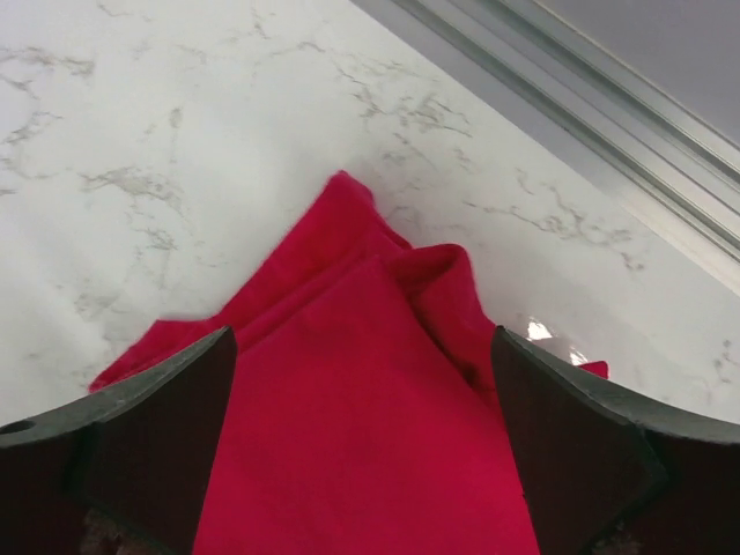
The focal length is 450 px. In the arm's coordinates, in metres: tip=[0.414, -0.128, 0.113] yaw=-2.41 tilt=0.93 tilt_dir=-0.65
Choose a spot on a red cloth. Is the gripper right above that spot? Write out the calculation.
Red cloth: pixel (363, 445)
Where the gripper would land: (394, 328)
Offset right in the image ≈ -0.017 m
Offset up in the image ≈ -0.057 m
Image right, in the arm's axes = (cos(yaw), sin(yaw)) = (cos(-2.41), sin(-2.41)) = (-0.744, -0.668)
Image up, in the arm's axes = (-sin(yaw), cos(yaw)) = (0.668, -0.744)
Move = offset right * image right + offset up * image up = -0.017 * (-0.744, -0.668) + (-0.057) * (0.668, -0.744) = (-0.025, 0.054) m
Target = tip + move = (0.414, -0.128) + (-0.025, 0.054) = (0.389, -0.074) m
Length of the move = sqrt((-0.025)^2 + 0.054^2) = 0.060 m
Lined up (within 0.02 m)? 0.060 >= 0.02, so no
